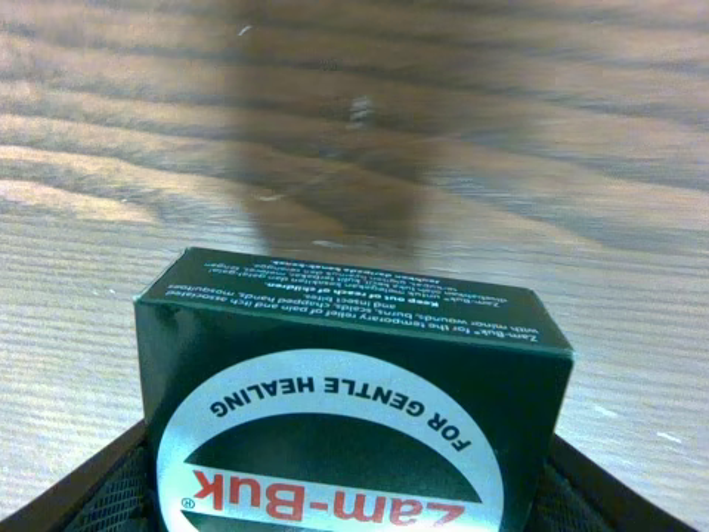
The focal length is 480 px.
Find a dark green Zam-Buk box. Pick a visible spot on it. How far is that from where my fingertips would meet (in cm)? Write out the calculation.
Where the fingertips would meet: pixel (318, 437), depth ≈ 9.5 cm
Dark green Zam-Buk box: pixel (353, 386), depth ≈ 6.8 cm
Ahead = object depth - fingertip depth = 6.8 - 9.5 = -2.7 cm
Right of the fingertips ≈ 0.5 cm
Down from the fingertips ≈ -1.7 cm
Straight-line distance = sqrt(ahead^2 + right^2 + down^2) = sqrt((-2.7)^2 + 0.5^2 + (-1.7)^2) = 3.2 cm
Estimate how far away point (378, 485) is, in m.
0.073
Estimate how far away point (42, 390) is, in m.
0.178
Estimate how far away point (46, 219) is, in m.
0.157
